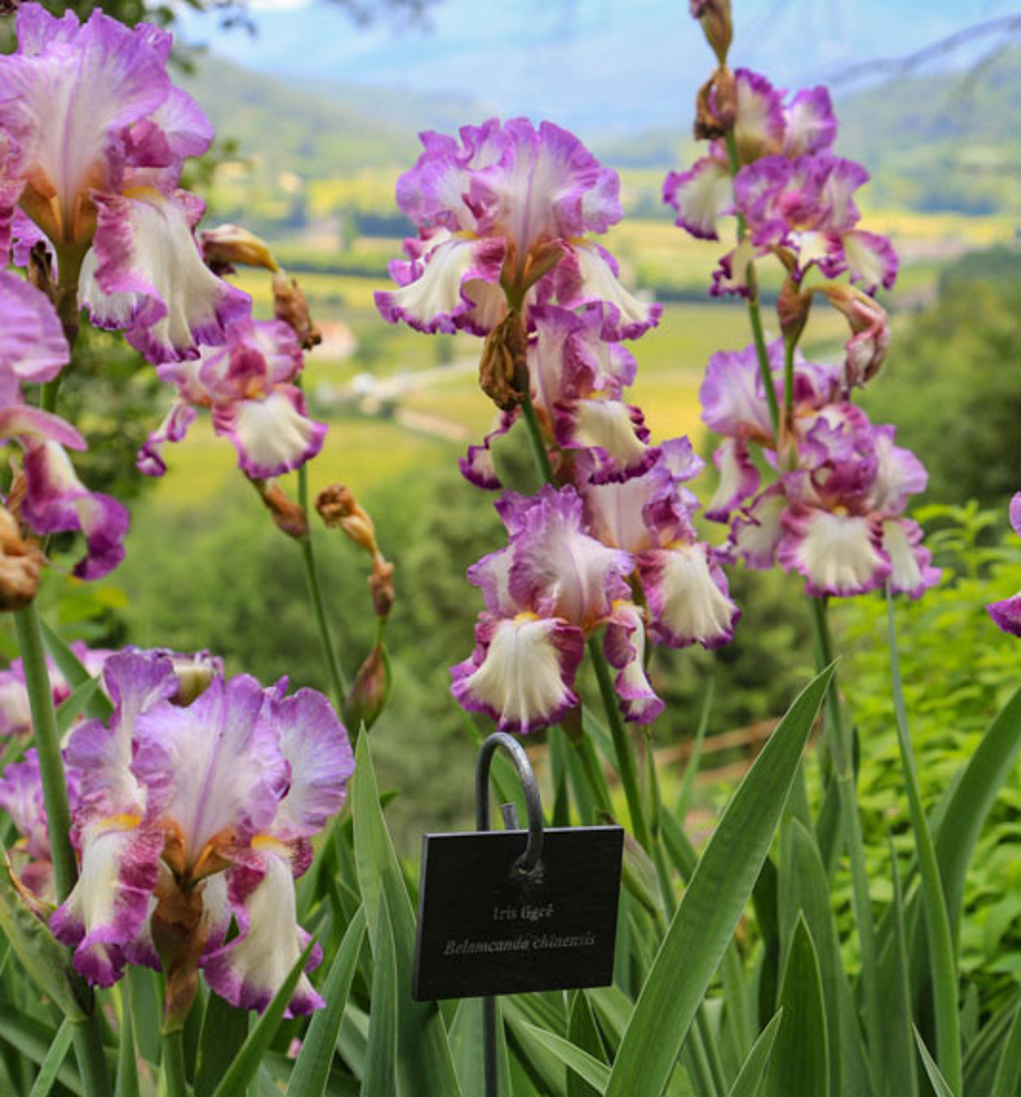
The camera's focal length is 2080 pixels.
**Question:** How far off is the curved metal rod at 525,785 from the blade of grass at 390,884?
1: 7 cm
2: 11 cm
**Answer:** 2

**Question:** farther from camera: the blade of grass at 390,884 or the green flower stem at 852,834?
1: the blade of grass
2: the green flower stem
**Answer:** 2

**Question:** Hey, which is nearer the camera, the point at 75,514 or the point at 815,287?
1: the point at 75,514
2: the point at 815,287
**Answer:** 1

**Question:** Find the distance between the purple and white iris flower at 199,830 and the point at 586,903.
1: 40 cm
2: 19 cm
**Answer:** 2

